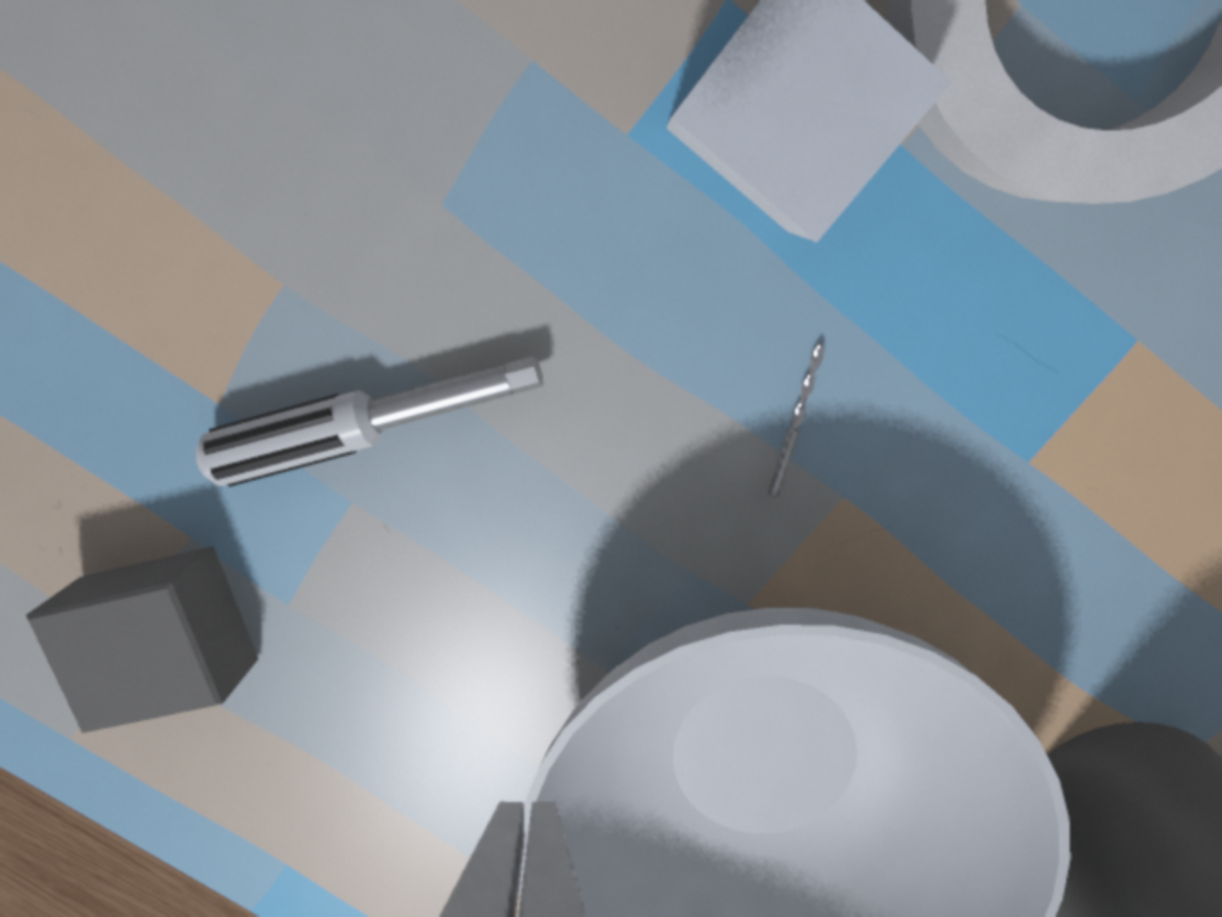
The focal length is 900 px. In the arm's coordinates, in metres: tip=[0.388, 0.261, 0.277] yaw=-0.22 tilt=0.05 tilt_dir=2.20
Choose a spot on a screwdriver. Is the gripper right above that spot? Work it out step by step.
Screwdriver: pixel (345, 423)
Where the gripper would land: (593, 451)
Error right in the picture ~ -0.077 m
Error up in the picture ~ 0.013 m
Picture right, in the arm's axes = (cos(yaw), sin(yaw)) = (cos(-0.22), sin(-0.22)) = (0.976, -0.218)
Picture up, in the arm's axes = (-sin(yaw), cos(yaw)) = (0.218, 0.976)
Move = error right * picture right + error up * picture up = -0.077 * (0.976, -0.218) + 0.013 * (0.218, 0.976) = (-0.072, 0.029) m
Goal = tip + move = (0.388, 0.261) + (-0.072, 0.029) = (0.316, 0.290) m
Length of the move = sqrt((-0.072)**2 + 0.029**2) = 0.078 m
Lined up (within 0.02 m)? 0.078 >= 0.02, so no
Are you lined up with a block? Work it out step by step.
Block: pixel (807, 107)
Where the gripper would land: (593, 451)
Error right in the picture ~ 0.054 m
Error up in the picture ~ 0.104 m
Picture right, in the arm's axes = (cos(yaw), sin(yaw)) = (cos(-0.22), sin(-0.22)) = (0.976, -0.218)
Picture up, in the arm's axes = (-sin(yaw), cos(yaw)) = (0.218, 0.976)
Move = error right * picture right + error up * picture up = 0.054 * (0.976, -0.218) + 0.104 * (0.218, 0.976) = (0.075, 0.090) m
Goal = tip + move = (0.388, 0.261) + (0.075, 0.090) = (0.463, 0.351) m
Length of the move = sqrt(0.075**2 + 0.090**2) = 0.117 m
Lined up (within 0.02 m)? 0.117 >= 0.02, so no
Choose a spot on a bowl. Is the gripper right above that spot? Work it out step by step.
Bowl: pixel (803, 780)
Where the gripper would land: (593, 451)
Error right in the picture ~ 0.077 m
Error up in the picture ~ -0.122 m
Picture right, in the arm's axes = (cos(yaw), sin(yaw)) = (cos(-0.22), sin(-0.22)) = (0.976, -0.218)
Picture up, in the arm's axes = (-sin(yaw), cos(yaw)) = (0.218, 0.976)
Move = error right * picture right + error up * picture up = 0.077 * (0.976, -0.218) + (-0.122) * (0.218, 0.976) = (0.049, -0.136) m
Goal = tip + move = (0.388, 0.261) + (0.049, -0.136) = (0.437, 0.125) m
Length of the move = sqrt(0.049**2 + (-0.136)**2) = 0.145 m
Lined up (within 0.02 m)? 0.145 >= 0.02, so no
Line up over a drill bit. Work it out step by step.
Drill bit: pixel (796, 423)
Where the gripper would land: (593, 451)
Error right in the picture ~ 0.065 m
Error up in the picture ~ 0.012 m
Picture right, in the arm's axes = (cos(yaw), sin(yaw)) = (cos(-0.22), sin(-0.22)) = (0.976, -0.218)
Picture up, in the arm's axes = (-sin(yaw), cos(yaw)) = (0.218, 0.976)
Move = error right * picture right + error up * picture up = 0.065 * (0.976, -0.218) + 0.012 * (0.218, 0.976) = (0.066, -0.002) m
Goal = tip + move = (0.388, 0.261) + (0.066, -0.002) = (0.454, 0.259) m
Length of the move = sqrt(0.066**2 + (-0.002)**2) = 0.066 m
Already lined up (within 0.02 m)? 0.066 >= 0.02, so no
